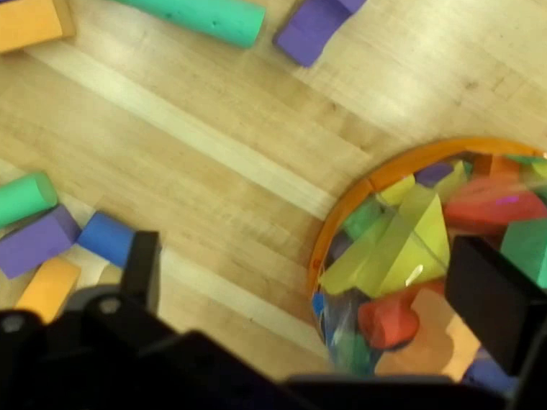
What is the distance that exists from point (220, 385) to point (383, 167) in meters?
0.443

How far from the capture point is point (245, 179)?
0.516 metres

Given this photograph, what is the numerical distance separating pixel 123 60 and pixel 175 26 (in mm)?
57

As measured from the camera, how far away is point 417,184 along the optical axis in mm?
482

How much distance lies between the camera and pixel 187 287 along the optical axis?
540 millimetres

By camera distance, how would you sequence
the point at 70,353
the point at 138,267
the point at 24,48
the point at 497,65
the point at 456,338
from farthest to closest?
the point at 497,65
the point at 24,48
the point at 456,338
the point at 138,267
the point at 70,353

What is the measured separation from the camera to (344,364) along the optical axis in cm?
43.7

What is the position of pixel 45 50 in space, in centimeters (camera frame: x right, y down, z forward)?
(-21.1, -14.4, 46.7)

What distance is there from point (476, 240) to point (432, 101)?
0.385 meters

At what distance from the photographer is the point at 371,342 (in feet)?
1.418

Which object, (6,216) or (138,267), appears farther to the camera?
(6,216)

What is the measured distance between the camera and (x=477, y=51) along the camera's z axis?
510 mm

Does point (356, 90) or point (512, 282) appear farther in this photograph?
point (356, 90)

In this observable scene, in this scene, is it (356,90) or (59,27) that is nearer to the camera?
(59,27)

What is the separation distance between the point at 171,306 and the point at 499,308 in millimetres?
442

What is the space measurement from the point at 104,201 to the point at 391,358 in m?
0.298

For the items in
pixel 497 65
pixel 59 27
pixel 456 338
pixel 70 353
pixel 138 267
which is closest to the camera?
pixel 70 353

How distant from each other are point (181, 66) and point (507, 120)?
31.3cm

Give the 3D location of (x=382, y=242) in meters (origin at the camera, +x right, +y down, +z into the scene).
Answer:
(0.093, 0.032, 0.475)

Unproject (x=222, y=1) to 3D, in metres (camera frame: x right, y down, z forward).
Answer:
(-0.044, -0.173, 0.445)

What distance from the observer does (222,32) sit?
453mm

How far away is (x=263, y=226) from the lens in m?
0.530

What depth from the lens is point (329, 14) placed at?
1.514 feet
